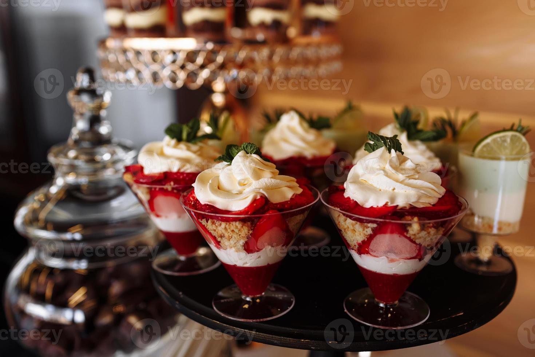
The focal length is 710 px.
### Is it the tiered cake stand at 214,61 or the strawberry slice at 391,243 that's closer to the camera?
The strawberry slice, I think.

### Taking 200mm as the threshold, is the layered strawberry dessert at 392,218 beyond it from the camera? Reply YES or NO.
YES

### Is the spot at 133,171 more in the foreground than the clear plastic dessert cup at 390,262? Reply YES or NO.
NO

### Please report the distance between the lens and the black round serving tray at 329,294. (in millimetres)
Depth: 445mm.

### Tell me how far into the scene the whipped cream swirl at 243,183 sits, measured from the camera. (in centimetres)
It's roughly 40.9cm from the lens.

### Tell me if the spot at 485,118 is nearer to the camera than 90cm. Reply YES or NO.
YES

